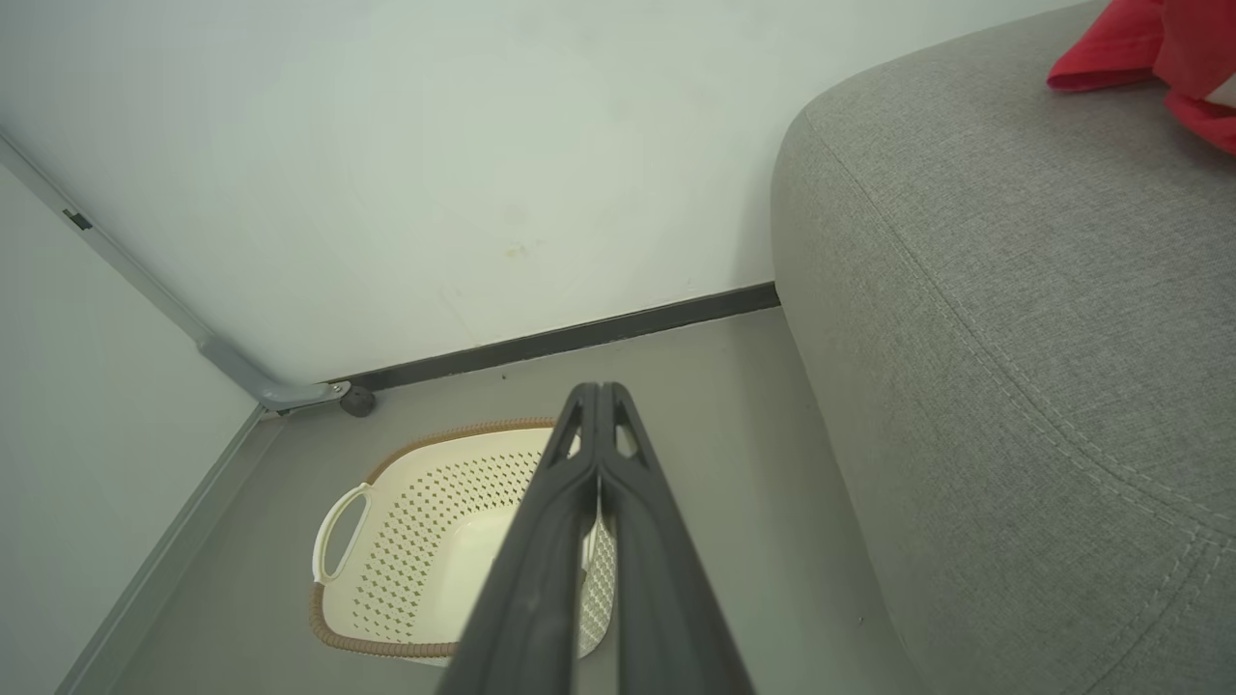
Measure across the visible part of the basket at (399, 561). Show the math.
Actual size: about 24.0 cm
Edge pixels: (360, 651), (458, 430)
Apparent size = sqrt((458 - 360)^2 + (651 - 430)^2) = 242 px
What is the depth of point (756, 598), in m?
0.481
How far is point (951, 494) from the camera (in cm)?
22.4
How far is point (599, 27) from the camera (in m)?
0.505
